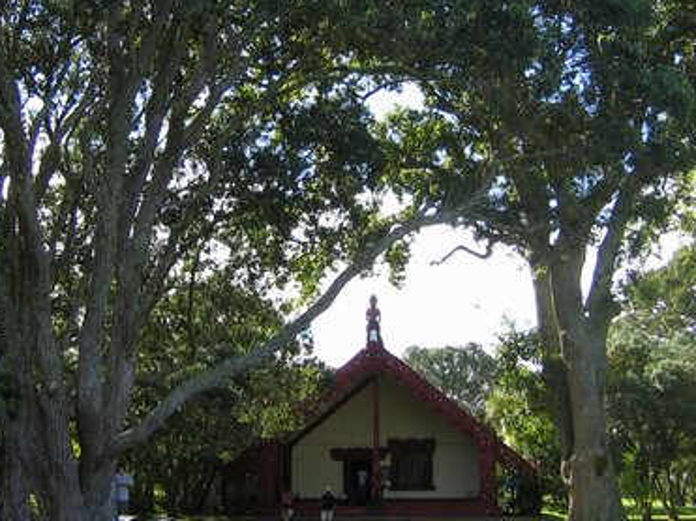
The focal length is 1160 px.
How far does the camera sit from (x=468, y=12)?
1667 cm

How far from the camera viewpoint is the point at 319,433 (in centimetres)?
4499

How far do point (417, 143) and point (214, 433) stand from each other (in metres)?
14.7

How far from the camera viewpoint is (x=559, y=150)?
19511 mm

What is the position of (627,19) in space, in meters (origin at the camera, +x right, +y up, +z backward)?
(4.37, 3.77, -17.92)

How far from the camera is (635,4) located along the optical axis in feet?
58.0

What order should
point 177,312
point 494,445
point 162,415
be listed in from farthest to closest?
point 494,445
point 177,312
point 162,415

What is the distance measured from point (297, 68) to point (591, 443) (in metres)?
11.7

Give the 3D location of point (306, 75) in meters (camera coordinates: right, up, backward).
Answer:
(-0.72, 3.22, -20.09)

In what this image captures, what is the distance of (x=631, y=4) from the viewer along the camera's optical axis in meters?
17.7

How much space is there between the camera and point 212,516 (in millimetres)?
43291

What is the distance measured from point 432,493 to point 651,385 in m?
9.28

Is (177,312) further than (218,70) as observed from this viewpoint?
Yes

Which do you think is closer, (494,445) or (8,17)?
(8,17)

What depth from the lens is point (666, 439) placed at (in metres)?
44.3

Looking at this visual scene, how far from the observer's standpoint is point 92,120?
18.5 m

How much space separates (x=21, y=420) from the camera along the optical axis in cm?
1829

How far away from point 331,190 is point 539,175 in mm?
4564

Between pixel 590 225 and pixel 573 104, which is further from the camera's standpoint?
pixel 590 225

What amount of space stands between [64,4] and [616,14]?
339 inches

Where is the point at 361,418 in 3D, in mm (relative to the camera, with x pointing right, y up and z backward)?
(516, -6133, -45118)

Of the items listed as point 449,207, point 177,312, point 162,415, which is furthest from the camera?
point 177,312

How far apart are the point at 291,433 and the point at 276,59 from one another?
80.9ft
